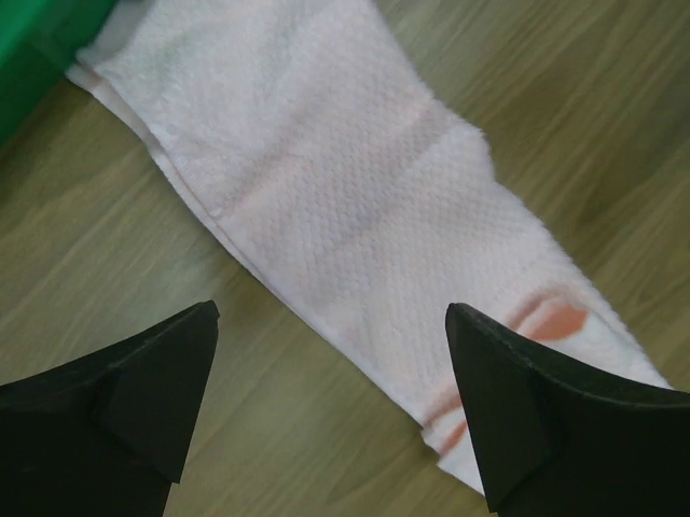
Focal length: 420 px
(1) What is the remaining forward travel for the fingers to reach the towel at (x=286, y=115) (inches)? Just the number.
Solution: 4.2
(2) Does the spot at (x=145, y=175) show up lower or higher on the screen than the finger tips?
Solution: higher
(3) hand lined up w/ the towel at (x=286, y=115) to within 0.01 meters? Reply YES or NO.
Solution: NO
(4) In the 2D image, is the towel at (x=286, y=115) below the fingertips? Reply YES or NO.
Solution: NO
